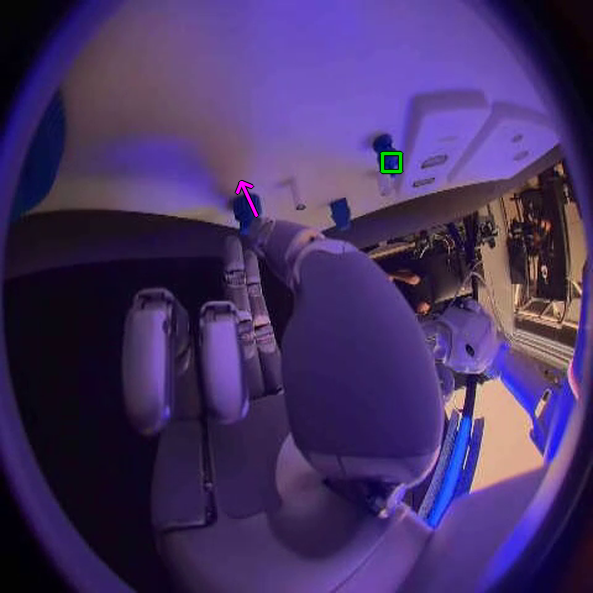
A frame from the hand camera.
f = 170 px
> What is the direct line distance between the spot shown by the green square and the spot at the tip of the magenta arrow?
0.098 meters
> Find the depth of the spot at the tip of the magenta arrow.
0.098 meters
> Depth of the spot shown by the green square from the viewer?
0.083 meters
